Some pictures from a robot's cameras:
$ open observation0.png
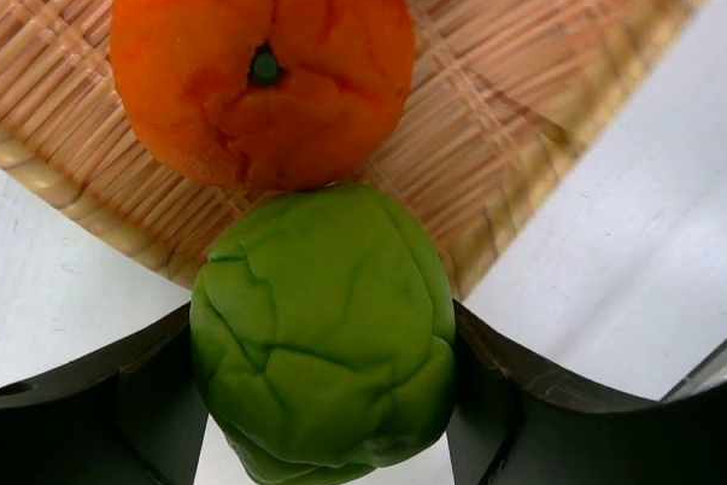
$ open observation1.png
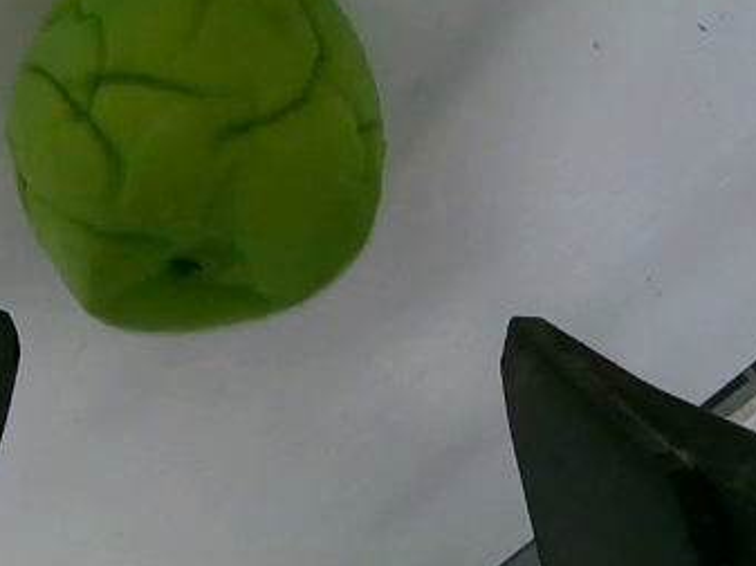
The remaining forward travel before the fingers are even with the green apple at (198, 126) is 1.1 cm.
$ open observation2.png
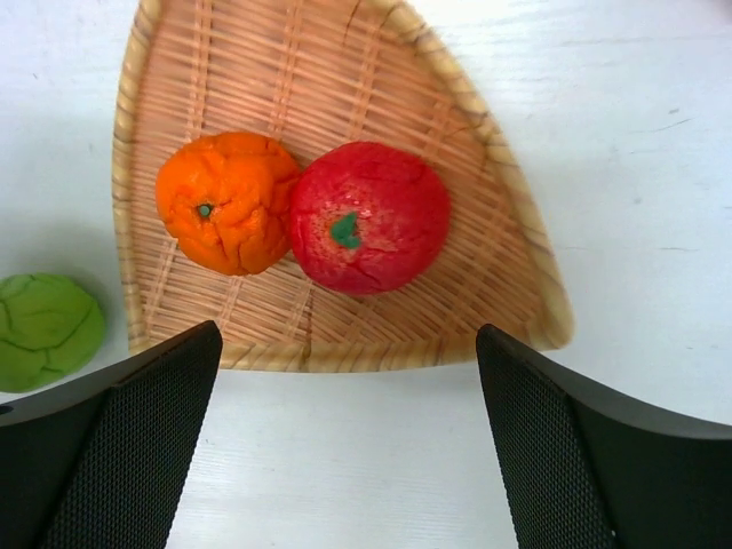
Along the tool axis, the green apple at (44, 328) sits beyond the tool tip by 5.0 cm.
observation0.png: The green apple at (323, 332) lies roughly 5.4 cm from the fingertips.
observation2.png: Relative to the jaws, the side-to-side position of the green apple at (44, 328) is 17.1 cm to the left.
